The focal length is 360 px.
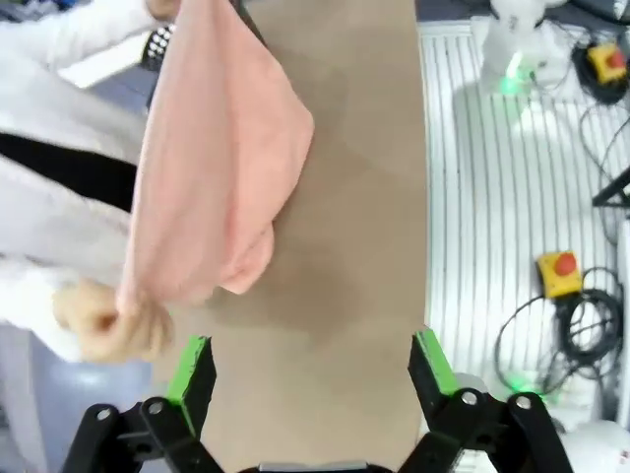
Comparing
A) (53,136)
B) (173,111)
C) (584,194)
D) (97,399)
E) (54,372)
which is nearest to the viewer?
(173,111)

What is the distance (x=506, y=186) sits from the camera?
661 mm

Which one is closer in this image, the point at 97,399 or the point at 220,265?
the point at 220,265

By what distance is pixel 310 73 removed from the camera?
27.47 inches

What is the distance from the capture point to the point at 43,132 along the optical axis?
0.515m

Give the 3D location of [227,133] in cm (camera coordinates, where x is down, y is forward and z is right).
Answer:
(-15.4, 48.1, -12.2)

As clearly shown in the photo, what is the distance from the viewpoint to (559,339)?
578 mm

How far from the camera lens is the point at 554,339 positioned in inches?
22.99

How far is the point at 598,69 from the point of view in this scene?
1.815 ft

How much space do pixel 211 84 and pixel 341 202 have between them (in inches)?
12.49

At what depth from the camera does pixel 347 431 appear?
1.889 feet

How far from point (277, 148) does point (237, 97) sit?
11.8 centimetres

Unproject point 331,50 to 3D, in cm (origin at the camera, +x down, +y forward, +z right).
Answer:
(-40.9, 69.0, 3.7)

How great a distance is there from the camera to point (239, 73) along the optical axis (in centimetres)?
47.5

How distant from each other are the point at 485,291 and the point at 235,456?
61.7cm

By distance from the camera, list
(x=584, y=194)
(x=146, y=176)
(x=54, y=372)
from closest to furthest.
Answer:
(x=146, y=176) < (x=584, y=194) < (x=54, y=372)

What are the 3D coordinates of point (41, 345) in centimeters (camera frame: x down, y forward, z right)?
(88.1, 233.7, -232.7)

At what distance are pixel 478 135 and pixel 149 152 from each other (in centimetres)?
65.9

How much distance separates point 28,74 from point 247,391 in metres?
0.761

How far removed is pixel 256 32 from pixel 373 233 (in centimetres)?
50.3

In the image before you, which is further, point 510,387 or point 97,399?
point 97,399

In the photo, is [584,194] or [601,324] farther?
[584,194]

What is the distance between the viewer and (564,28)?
630mm
